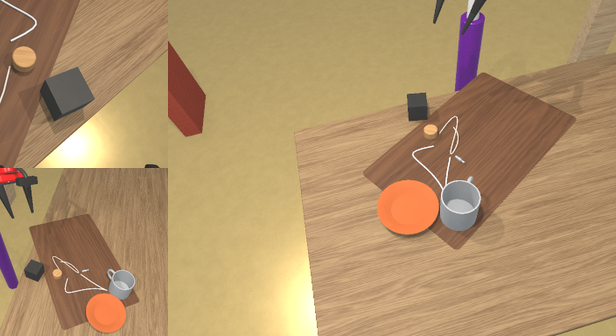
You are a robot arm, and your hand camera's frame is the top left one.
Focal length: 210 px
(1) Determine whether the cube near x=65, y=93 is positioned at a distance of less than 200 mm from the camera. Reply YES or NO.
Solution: NO
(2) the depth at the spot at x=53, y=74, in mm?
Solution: approx. 381 mm
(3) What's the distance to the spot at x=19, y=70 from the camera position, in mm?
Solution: approx. 356 mm
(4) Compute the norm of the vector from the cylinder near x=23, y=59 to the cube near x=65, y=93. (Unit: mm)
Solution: approx. 96 mm
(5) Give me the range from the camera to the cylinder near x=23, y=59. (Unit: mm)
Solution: approx. 346 mm
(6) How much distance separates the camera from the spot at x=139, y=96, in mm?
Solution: approx. 1430 mm
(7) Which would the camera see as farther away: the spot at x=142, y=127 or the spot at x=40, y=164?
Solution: the spot at x=142, y=127
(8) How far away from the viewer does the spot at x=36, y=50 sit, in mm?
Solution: approx. 384 mm
